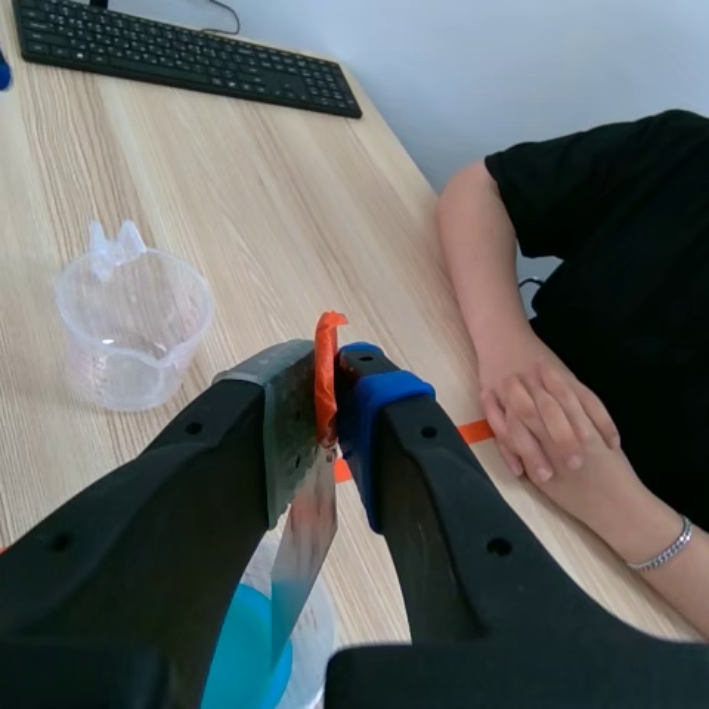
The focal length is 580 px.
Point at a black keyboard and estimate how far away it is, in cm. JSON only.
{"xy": [61, 33], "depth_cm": 61.8}
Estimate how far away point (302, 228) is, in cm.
61.6
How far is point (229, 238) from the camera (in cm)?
55.9
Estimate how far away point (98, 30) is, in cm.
64.9
